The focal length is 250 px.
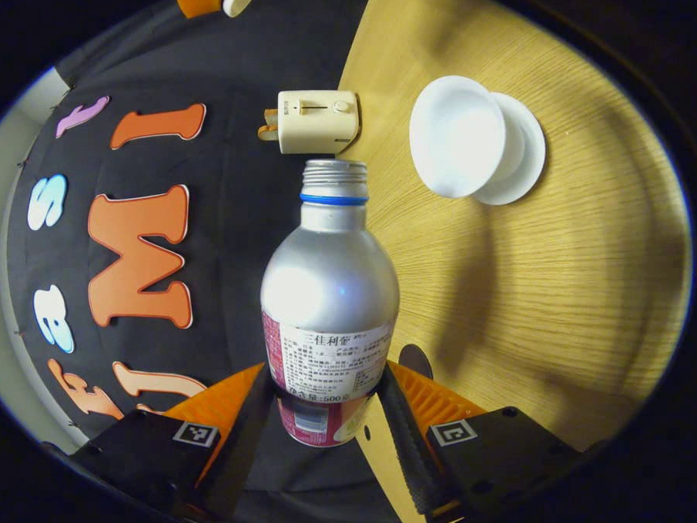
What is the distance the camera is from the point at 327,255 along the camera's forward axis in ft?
0.291

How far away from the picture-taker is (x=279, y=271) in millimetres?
91

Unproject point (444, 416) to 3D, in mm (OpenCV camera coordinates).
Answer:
(44, 74, 80)

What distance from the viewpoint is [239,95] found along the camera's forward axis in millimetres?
408

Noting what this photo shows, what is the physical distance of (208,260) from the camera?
479 mm

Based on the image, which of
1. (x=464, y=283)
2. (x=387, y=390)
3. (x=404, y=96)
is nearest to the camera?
(x=387, y=390)

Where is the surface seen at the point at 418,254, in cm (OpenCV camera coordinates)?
(8.0, -0.9, 27.4)

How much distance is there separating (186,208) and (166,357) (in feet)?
1.342

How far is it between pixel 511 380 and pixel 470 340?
2.41 inches

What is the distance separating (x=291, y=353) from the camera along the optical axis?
9.3cm

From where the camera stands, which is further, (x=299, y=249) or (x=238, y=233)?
(x=238, y=233)

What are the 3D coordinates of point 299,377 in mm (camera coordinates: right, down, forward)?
(-20, 58, 95)

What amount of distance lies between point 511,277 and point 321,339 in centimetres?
13.8

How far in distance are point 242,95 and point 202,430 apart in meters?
0.651

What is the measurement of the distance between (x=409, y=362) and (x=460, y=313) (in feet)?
0.413

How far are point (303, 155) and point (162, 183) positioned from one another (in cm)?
35.8

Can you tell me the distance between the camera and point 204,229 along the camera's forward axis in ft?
1.586

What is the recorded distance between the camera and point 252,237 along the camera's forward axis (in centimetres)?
52.2

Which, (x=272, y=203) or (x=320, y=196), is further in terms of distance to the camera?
(x=272, y=203)

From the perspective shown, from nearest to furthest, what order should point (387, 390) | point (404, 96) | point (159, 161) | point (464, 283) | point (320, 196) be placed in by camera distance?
point (320, 196) → point (387, 390) → point (464, 283) → point (404, 96) → point (159, 161)

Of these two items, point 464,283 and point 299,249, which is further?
point 464,283

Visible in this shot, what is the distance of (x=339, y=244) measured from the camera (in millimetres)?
91

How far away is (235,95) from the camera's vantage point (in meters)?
0.405
